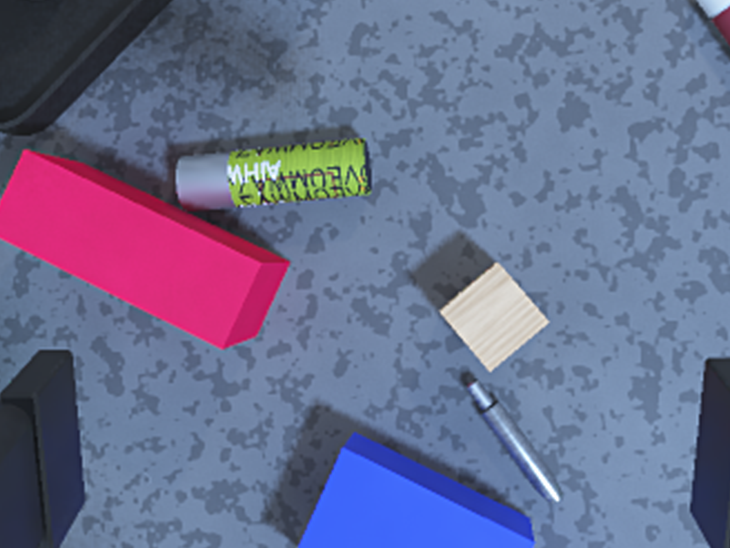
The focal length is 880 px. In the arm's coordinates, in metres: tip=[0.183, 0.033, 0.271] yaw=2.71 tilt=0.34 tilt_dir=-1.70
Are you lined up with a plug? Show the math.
Plug: at (515, 444)
Spot straight below the gripper: (441, 324)
Offset right in the image ≈ 0.026 m
Offset up in the image ≈ -0.041 m
Image right, in the arm's axes = (cos(yaw), sin(yaw)) = (cos(2.71), sin(2.71)) = (-0.908, 0.418)
Image up, in the arm's axes = (-sin(yaw), cos(yaw)) = (-0.418, -0.908)
Move = offset right × image right + offset up × image up = 0.026 × (-0.908, 0.418) + (-0.041) × (-0.418, -0.908) = (-0.006, 0.048) m
Target = tip + move = (0.183, 0.033) + (-0.006, 0.048) = (0.177, 0.081) m
Distance to move = √((-0.006)² + 0.048²) = 0.048 m
Lined up (within 0.02 m)? 0.048 ≥ 0.02, so no
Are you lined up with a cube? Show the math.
Cube: at (492, 317)
Spot straight below the gripper: (441, 324)
Offset right in the image ≈ 0.019 m
Offset up in the image ≈ 0.005 m
Image right, in the arm's axes = (cos(yaw), sin(yaw)) = (cos(2.71), sin(2.71)) = (-0.908, 0.418)
Image up, in the arm's axes = (-sin(yaw), cos(yaw)) = (-0.418, -0.908)
Move = offset right × image right + offset up × image up = 0.019 × (-0.908, 0.418) + 0.005 × (-0.418, -0.908) = (-0.019, 0.003) m
Target = tip + move = (0.183, 0.033) + (-0.019, 0.003) = (0.164, 0.036) m
Distance to move = √((-0.019)² + 0.003²) = 0.019 m
Lined up (within 0.02 m)? 0.019 < 0.02, so yes
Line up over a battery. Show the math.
Battery: at (274, 174)
Spot straight below the gripper: (441, 324)
Offset right in the image ≈ -0.059 m
Offset up in the image ≈ 0.054 m
Image right, in the arm's axes = (cos(yaw), sin(yaw)) = (cos(2.71), sin(2.71)) = (-0.908, 0.418)
Image up, in the arm's axes = (-sin(yaw), cos(yaw)) = (-0.418, -0.908)
Move = offset right × image right + offset up × image up = -0.059 × (-0.908, 0.418) + 0.054 × (-0.418, -0.908) = (0.031, -0.074) m
Target = tip + move = (0.183, 0.033) + (0.031, -0.074) = (0.214, -0.041) m
Distance to move = √(0.031² + (-0.074)²) = 0.080 m
Lined up before the move (within 0.02 m)? 0.080 ≥ 0.02, so no
